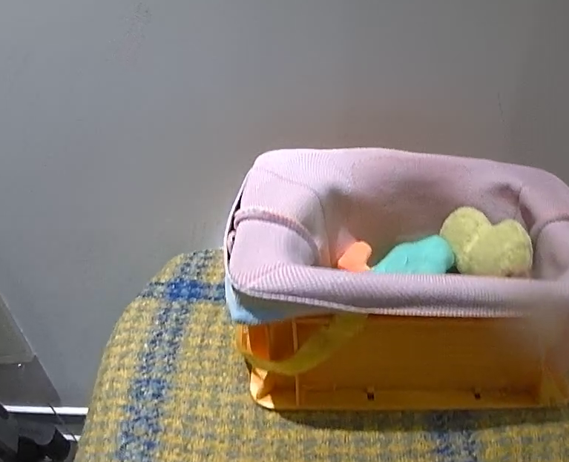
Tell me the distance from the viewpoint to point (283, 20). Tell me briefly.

Depth: 439 mm.

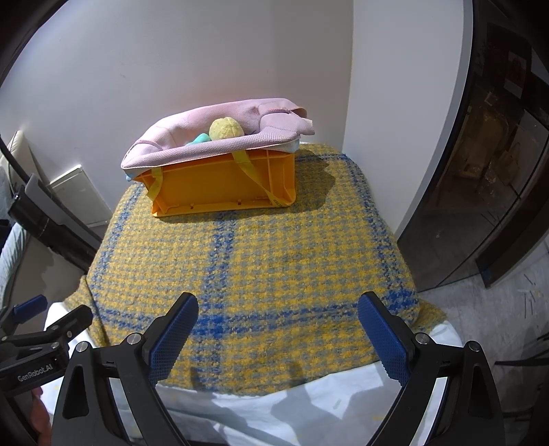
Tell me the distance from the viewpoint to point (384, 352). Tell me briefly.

Depth: 73 mm.

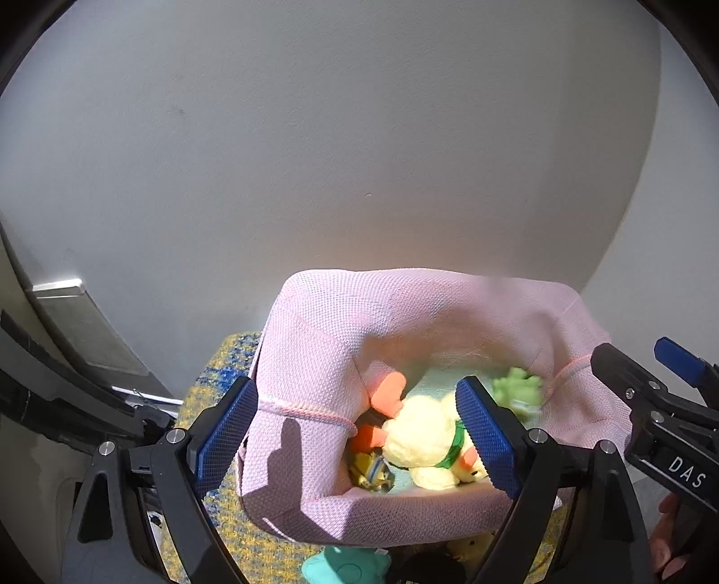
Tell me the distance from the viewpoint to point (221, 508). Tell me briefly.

Depth: 200 mm.

